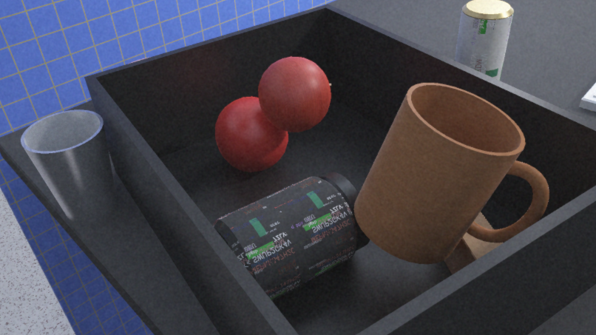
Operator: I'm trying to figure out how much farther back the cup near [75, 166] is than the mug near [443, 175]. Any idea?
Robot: about 13.8 centimeters
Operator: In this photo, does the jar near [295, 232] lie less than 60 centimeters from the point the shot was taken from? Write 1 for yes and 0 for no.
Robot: 1
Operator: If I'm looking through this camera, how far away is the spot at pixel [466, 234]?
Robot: about 41.6 centimeters
